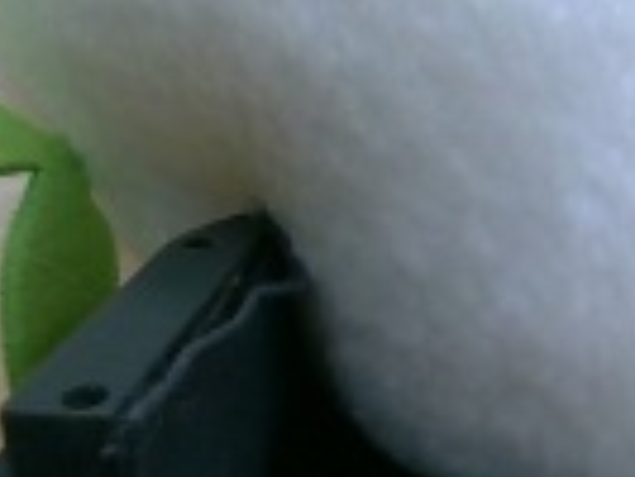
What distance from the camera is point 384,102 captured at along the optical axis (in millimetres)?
99

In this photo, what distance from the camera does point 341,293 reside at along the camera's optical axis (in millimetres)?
93

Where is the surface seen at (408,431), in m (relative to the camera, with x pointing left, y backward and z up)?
(-0.008, -0.095, -0.018)

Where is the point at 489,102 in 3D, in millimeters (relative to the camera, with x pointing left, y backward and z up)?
(-16, -95, 13)

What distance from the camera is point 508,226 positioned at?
0.321 feet

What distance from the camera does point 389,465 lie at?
0.318ft

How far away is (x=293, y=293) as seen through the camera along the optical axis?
0.094m

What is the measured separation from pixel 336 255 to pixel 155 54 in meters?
0.032

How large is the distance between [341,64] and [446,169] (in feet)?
0.045

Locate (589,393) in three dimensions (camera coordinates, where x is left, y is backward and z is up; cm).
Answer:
(-2.7, -10.0, -1.5)

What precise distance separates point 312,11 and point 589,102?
0.027m

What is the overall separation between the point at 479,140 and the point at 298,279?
0.021 m

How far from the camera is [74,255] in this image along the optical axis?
4.44 inches

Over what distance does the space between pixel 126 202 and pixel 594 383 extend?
51 mm

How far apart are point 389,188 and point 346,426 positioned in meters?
0.023

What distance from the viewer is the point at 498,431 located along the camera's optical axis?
0.105m

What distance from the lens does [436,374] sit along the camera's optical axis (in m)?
0.099

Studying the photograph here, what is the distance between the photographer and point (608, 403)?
0.100 meters
